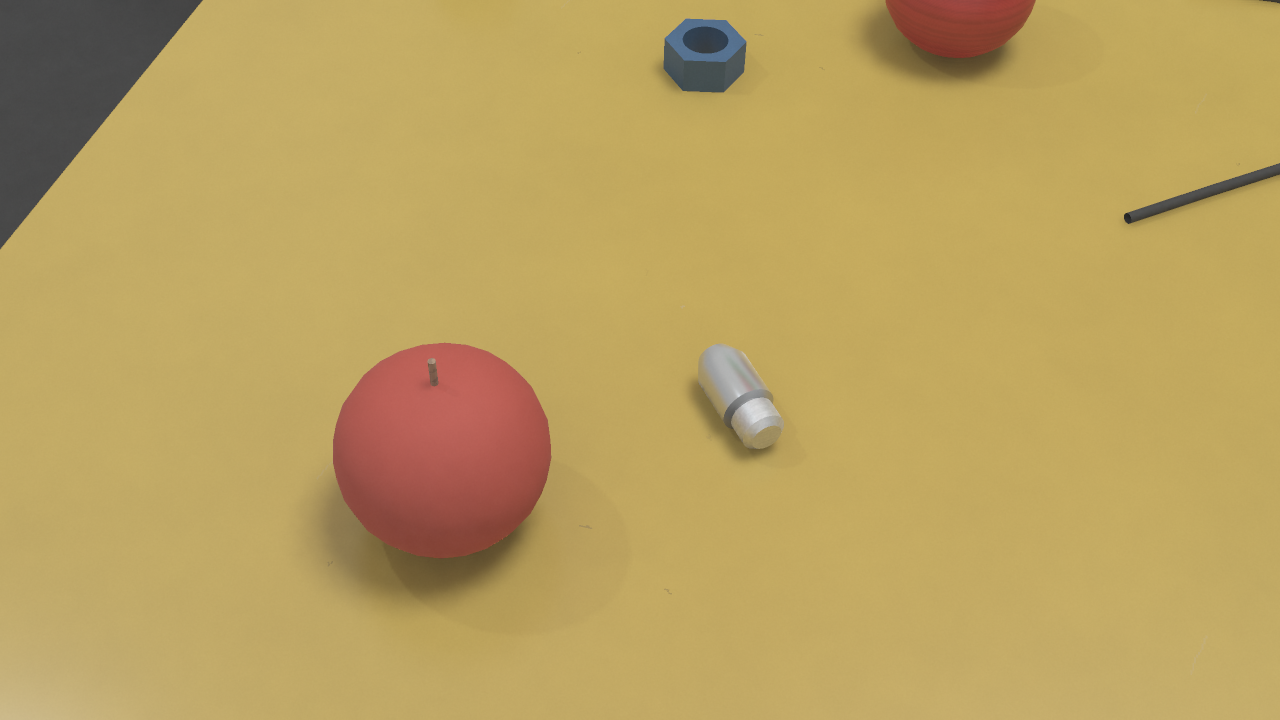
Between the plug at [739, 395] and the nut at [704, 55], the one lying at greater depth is the nut.
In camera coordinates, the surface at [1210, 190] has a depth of 62.1 centimetres.
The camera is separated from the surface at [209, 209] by 60.9 centimetres.
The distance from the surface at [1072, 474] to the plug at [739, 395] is 12.1 centimetres.
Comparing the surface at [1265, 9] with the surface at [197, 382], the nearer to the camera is the surface at [197, 382].
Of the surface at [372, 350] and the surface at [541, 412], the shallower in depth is the surface at [541, 412].
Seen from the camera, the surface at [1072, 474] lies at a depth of 52.3 centimetres.
